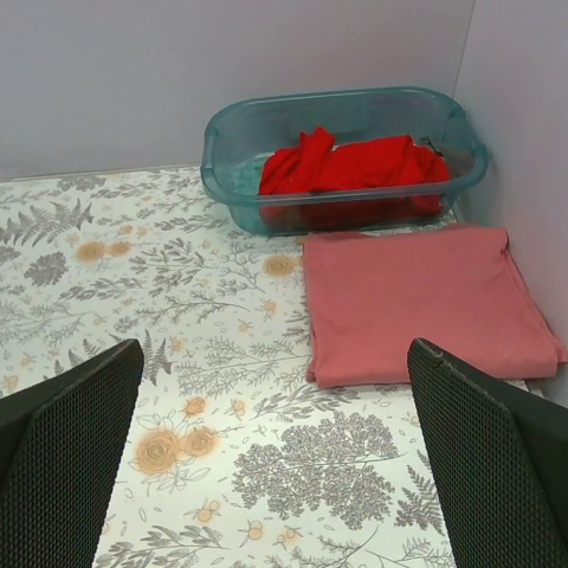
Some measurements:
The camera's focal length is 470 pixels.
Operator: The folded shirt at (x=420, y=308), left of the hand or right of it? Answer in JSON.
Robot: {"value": "right"}
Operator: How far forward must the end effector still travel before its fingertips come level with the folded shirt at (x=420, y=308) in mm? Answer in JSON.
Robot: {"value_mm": 228}
